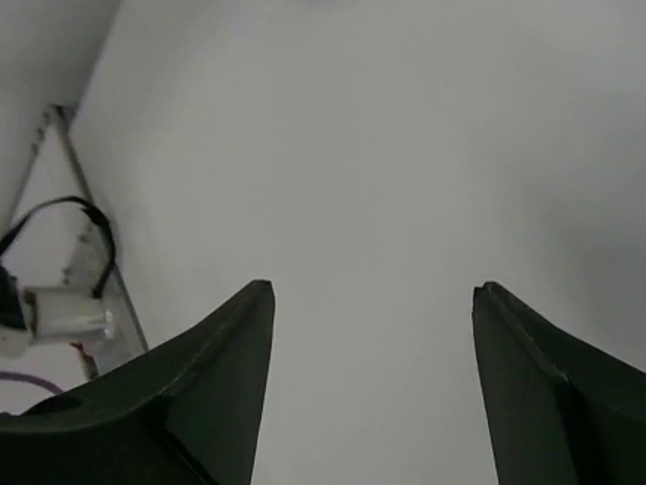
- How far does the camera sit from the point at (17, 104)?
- 847 mm
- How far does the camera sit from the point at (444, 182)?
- 364 mm
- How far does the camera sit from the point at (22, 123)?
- 875 mm
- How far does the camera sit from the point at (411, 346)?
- 381 mm
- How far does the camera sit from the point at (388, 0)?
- 401 mm
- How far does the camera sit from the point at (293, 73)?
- 476 mm
